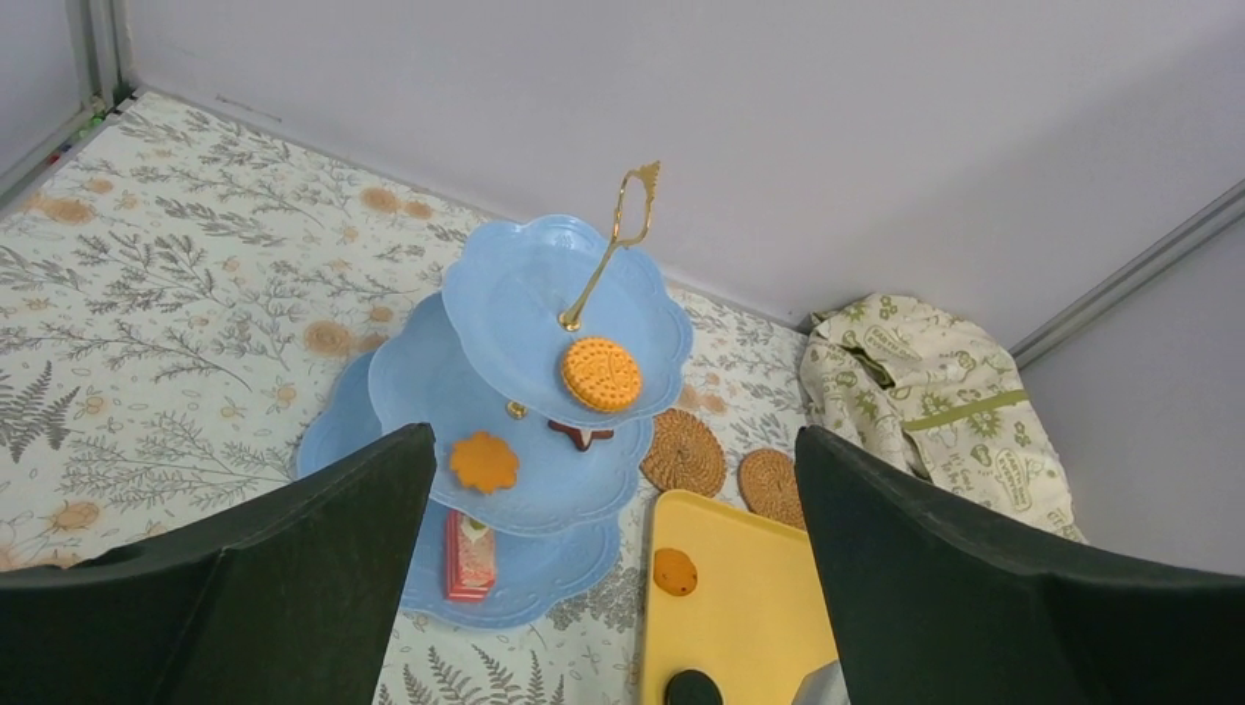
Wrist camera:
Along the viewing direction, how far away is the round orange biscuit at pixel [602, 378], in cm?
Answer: Approximately 35.5 centimeters.
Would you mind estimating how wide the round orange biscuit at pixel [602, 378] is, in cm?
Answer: Approximately 4.6 centimeters.
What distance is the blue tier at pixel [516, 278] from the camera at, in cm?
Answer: Approximately 38.7 centimeters.
